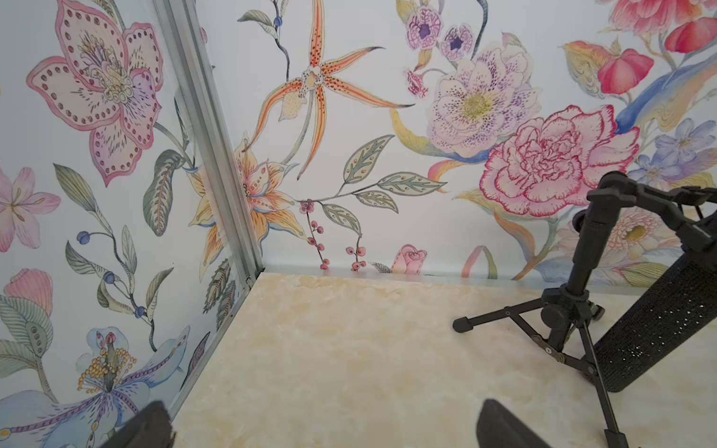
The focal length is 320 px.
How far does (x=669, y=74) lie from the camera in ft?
1.16

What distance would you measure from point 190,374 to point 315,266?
247 mm

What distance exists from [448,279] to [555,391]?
0.623 feet

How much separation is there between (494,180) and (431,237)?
0.11m

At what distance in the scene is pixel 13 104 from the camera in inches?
8.78

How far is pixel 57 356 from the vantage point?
0.826ft

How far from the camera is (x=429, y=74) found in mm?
385

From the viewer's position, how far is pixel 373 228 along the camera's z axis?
50.0 cm

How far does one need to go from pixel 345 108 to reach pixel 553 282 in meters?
0.37

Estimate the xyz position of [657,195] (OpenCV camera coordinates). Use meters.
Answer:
(0.215, -0.019, 0.257)

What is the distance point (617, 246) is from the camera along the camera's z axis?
1.491 ft

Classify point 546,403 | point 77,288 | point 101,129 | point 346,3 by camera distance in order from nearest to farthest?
point 77,288, point 101,129, point 546,403, point 346,3

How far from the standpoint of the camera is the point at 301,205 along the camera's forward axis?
50.0cm

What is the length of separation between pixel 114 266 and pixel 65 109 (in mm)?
146

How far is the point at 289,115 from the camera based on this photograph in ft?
1.42

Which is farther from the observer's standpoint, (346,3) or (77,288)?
(346,3)

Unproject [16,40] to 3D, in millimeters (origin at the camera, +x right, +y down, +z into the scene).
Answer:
(-266, -134, 225)

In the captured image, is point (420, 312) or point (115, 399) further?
point (420, 312)

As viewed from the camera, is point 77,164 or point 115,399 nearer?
point 77,164

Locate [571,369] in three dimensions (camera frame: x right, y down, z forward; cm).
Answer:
(22.7, 14.8, 36.1)

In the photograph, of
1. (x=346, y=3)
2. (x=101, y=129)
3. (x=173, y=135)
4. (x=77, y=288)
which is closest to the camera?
(x=77, y=288)

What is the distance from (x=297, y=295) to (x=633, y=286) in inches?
18.51

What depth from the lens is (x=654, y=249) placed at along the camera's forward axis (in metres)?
0.45
